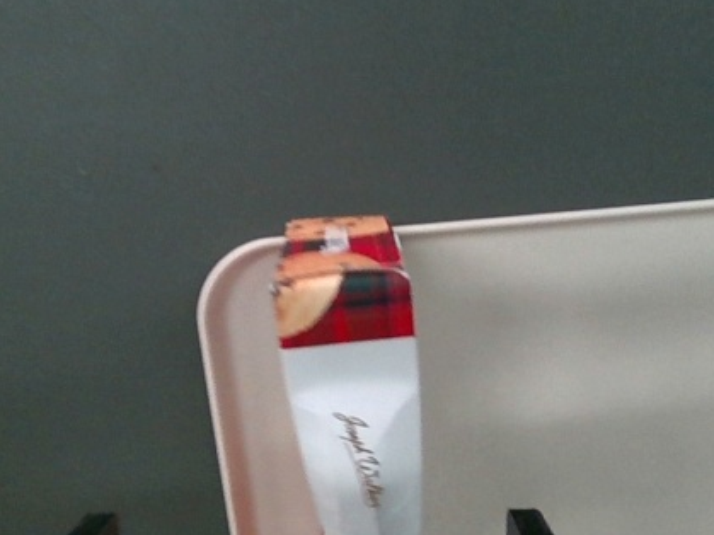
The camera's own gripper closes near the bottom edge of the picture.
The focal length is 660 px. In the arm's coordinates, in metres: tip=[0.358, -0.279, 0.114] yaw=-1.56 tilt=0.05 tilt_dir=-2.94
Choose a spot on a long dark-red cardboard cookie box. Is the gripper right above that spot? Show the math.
Long dark-red cardboard cookie box: at (358, 479)
Where the gripper would land: (312, 480)
Offset right in the picture ≈ 0.012 m
Offset up in the picture ≈ 0.002 m
Picture right, in the arm's axes = (cos(yaw), sin(yaw)) = (cos(-1.56), sin(-1.56)) = (0.011, -1.000)
Picture up, in the arm's axes = (-sin(yaw), cos(yaw)) = (1.000, 0.011)
Move = offset right × picture right + offset up × picture up = 0.012 × (0.011, -1.000) + 0.002 × (1.000, 0.011) = (0.002, -0.012) m
Goal = tip + move = (0.358, -0.279) + (0.002, -0.012) = (0.360, -0.291) m
Distance to move = √(0.002² + (-0.012)²) = 0.012 m
Lined up (within 0.02 m)? 0.012 < 0.02, so yes
